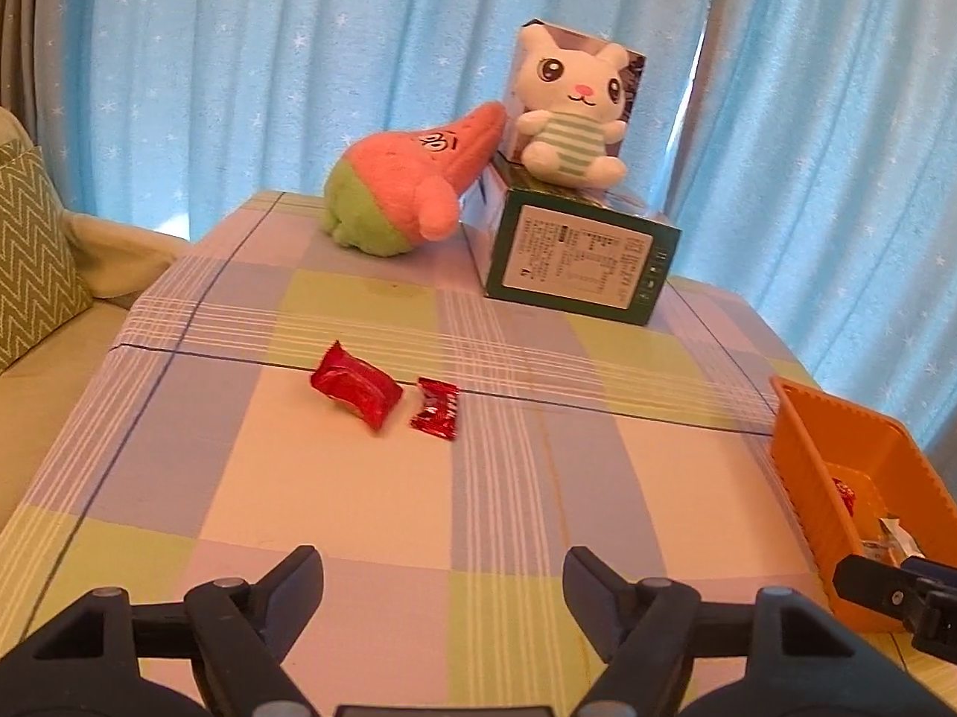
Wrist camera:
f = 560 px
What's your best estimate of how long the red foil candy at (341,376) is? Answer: 6.2 centimetres
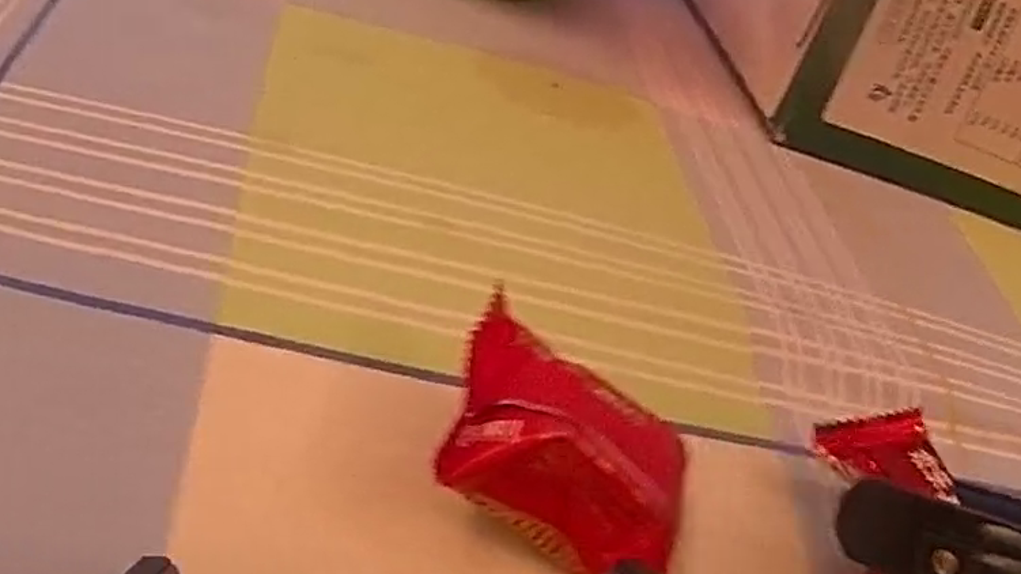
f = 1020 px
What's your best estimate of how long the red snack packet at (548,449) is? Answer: 5.2 centimetres
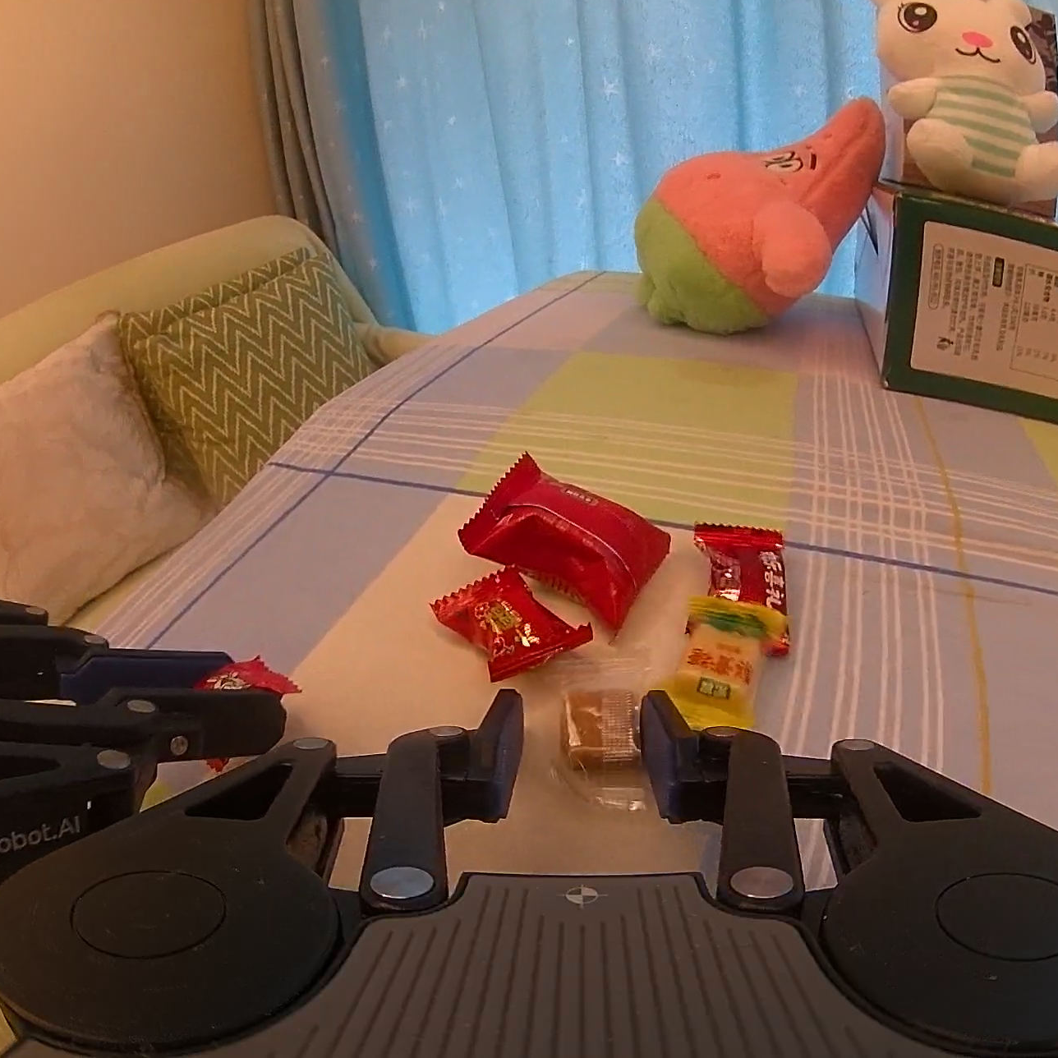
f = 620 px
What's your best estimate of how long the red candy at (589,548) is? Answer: 6.2 centimetres
